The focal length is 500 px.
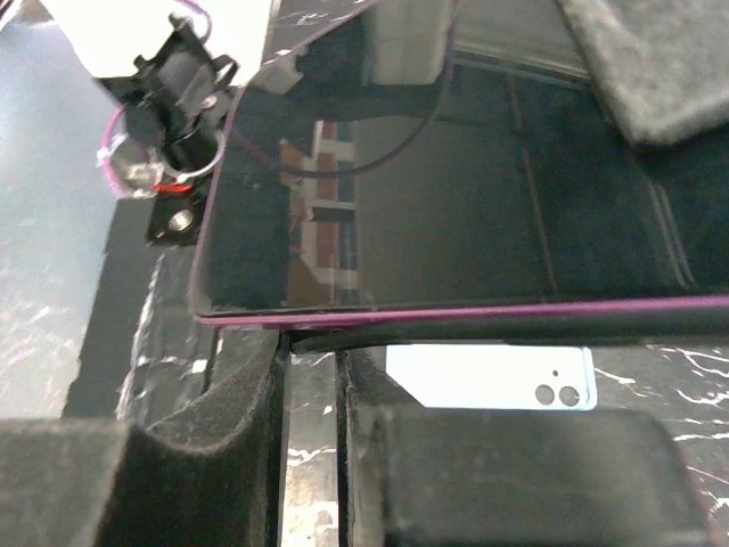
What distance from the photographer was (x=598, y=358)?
1.265ft

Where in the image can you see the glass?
(427, 195)

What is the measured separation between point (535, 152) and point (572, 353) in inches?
13.84

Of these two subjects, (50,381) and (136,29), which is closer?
(136,29)

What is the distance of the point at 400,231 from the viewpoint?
0.08 metres

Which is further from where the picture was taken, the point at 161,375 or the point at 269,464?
the point at 161,375

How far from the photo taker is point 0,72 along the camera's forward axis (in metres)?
0.60

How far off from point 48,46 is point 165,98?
1.254 ft

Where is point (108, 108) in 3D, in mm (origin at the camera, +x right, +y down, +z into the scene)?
(-294, -189, 552)

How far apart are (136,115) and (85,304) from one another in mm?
180

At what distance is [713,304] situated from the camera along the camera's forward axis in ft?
0.17

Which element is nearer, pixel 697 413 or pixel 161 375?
pixel 697 413

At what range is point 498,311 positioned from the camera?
0.215 feet

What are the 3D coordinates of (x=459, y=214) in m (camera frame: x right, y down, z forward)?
(0.014, -0.009, 0.075)

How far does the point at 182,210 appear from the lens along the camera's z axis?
475mm

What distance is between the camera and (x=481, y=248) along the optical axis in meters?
0.07

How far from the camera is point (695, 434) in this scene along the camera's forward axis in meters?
0.36

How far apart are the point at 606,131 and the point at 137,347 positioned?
432mm
